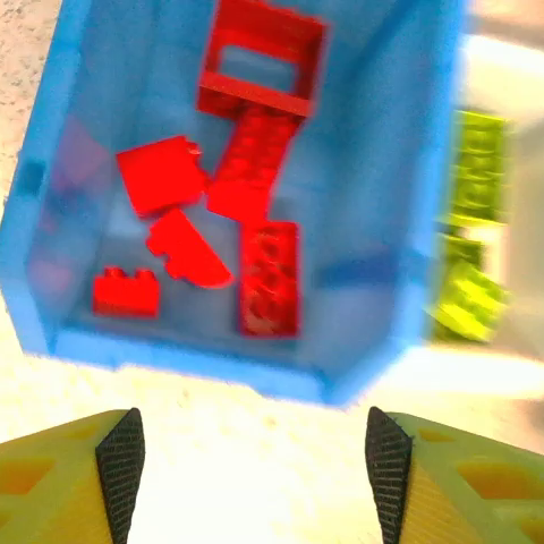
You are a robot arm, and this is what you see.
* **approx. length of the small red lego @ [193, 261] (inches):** 1.7
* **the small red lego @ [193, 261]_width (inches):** 1.0
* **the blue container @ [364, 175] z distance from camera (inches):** 8.9
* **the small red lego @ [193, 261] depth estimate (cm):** 22.9
